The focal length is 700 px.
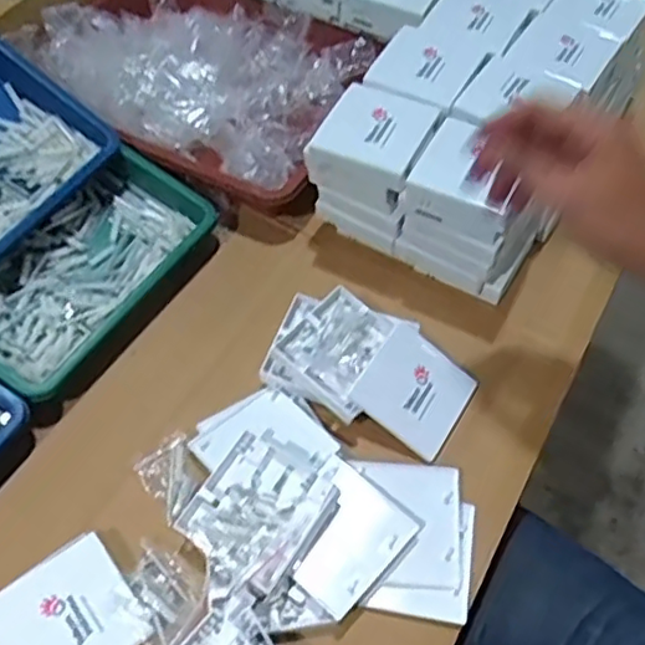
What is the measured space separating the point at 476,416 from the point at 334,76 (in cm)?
40.9

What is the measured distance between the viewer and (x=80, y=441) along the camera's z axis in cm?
65.3

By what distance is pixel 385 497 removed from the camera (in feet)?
1.681

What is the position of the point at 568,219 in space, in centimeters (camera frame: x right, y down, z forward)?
(15.8, -6.6, 44.3)

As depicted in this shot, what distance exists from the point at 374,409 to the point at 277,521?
0.373 feet

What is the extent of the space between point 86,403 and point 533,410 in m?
0.406

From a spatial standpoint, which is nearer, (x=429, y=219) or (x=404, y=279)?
(x=429, y=219)

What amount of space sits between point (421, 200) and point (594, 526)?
0.896 metres

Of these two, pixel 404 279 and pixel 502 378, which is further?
pixel 404 279

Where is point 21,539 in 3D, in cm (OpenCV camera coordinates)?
(-25.6, 18.5, 60.2)

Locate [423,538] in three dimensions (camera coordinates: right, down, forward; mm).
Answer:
(73, 156, 500)

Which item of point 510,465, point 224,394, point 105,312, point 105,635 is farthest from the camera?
point 224,394

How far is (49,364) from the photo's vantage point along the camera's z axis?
0.581 meters

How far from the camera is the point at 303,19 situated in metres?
0.771

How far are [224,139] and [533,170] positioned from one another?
0.366 metres

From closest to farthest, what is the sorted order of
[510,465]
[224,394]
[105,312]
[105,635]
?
[105,635] → [510,465] → [105,312] → [224,394]

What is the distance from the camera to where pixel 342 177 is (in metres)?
0.604

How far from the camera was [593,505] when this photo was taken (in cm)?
122.8

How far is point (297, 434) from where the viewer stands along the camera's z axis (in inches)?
21.59

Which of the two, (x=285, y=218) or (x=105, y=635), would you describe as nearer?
(x=105, y=635)

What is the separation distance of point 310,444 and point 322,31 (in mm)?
478

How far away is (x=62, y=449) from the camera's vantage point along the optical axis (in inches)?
25.41

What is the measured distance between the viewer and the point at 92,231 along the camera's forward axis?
0.655 metres
